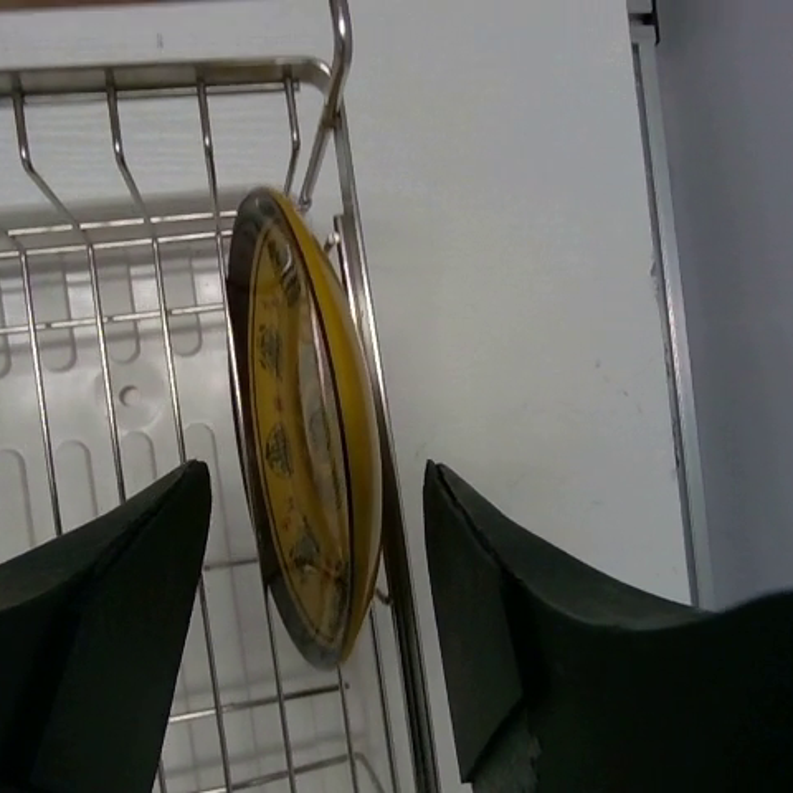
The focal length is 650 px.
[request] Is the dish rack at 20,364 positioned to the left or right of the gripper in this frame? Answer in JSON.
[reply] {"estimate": "left"}
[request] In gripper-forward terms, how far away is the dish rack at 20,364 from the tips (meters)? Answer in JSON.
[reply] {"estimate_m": 0.113}
